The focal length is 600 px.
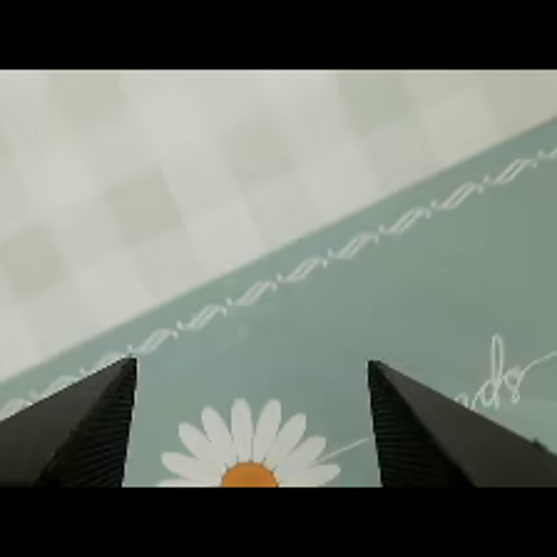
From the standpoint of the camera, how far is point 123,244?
1.214 ft

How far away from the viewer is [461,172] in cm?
36.2

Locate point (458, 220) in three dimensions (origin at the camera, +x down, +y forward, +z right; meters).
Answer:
(-0.042, 0.366, 0.122)

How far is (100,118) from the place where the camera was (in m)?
0.361

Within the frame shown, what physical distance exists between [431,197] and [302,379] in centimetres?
13.8

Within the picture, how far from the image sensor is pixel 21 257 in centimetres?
37.2

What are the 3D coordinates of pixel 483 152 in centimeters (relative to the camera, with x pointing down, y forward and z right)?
(-8.2, 36.0, 13.5)

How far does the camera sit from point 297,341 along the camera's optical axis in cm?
37.6

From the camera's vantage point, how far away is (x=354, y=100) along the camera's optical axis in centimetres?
35.7

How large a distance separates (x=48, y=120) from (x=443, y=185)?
24.3cm

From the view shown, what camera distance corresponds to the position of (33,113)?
361 millimetres

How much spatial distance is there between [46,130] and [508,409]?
336 mm

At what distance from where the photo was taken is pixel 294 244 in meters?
0.369

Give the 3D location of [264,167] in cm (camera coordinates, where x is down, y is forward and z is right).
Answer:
(-7.3, 36.3, 0.3)

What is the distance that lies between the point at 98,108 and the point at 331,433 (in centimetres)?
24.9

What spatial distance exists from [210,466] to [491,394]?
0.607 feet

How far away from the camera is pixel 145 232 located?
36.9 cm

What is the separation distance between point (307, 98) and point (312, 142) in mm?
26
